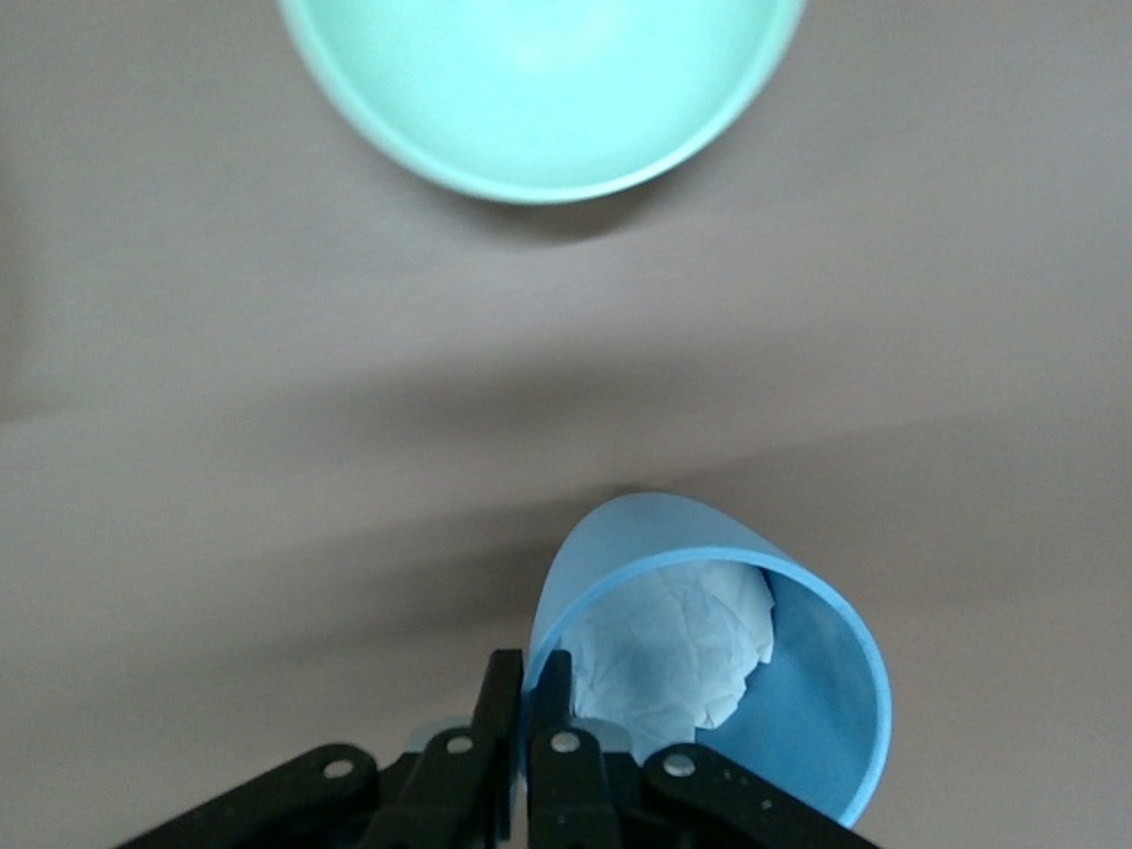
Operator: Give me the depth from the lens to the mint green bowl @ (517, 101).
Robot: 9 inches
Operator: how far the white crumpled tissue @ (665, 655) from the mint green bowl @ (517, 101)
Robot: 7 inches
